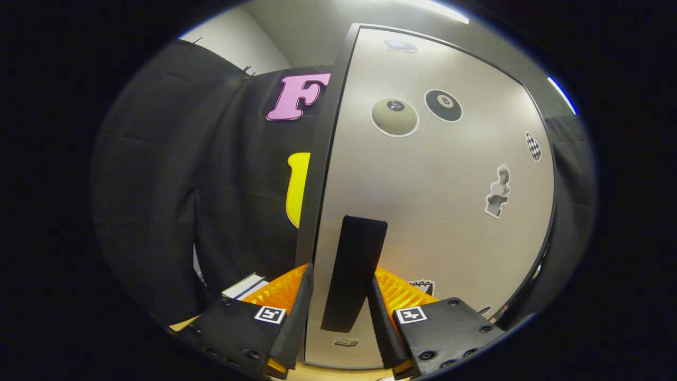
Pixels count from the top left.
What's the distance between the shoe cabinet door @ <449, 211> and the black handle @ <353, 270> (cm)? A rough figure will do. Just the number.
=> 10
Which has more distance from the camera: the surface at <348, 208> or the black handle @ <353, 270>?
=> surface at <348, 208>
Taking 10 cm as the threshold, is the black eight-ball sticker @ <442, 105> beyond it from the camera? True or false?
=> true
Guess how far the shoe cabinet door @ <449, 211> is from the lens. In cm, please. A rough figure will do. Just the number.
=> 14
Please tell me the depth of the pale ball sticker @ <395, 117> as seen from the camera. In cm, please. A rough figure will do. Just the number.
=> 14
